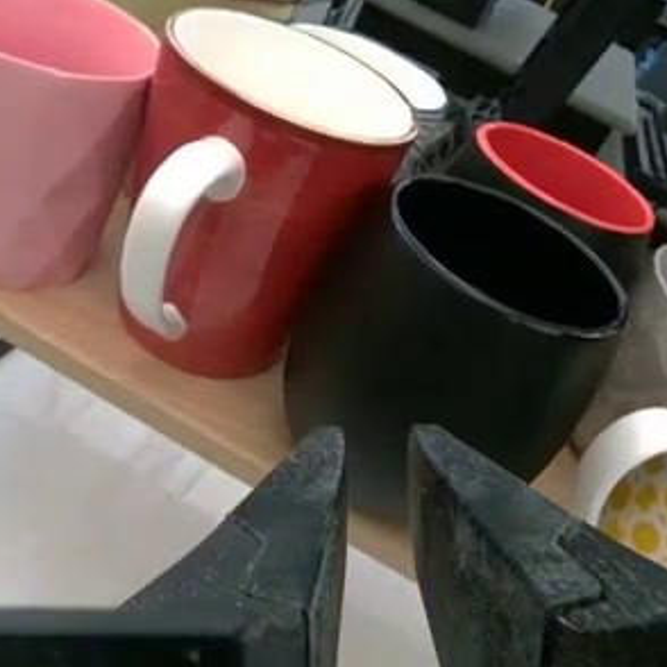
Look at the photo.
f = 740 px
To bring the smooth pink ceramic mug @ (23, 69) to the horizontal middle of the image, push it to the right.
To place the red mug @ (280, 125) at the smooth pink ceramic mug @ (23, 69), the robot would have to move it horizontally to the left in the image.
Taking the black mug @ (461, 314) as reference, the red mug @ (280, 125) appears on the left side in the photo.
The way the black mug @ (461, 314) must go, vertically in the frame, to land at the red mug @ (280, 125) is up.
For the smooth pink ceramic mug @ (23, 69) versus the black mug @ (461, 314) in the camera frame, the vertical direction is up.
